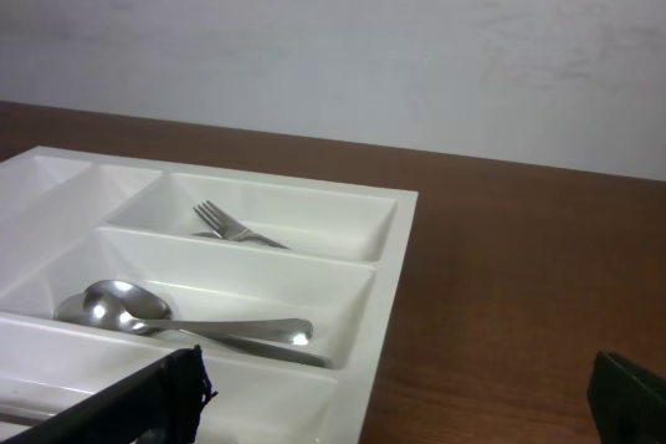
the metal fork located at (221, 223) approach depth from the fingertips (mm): 317
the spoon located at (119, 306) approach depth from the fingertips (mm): 178
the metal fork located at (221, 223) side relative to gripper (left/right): left
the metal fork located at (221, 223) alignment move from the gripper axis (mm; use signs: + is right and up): [-186, -108]
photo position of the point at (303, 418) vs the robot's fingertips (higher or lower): lower
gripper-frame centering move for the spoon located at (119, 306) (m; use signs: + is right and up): [-0.211, -0.114]
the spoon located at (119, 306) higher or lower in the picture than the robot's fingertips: higher
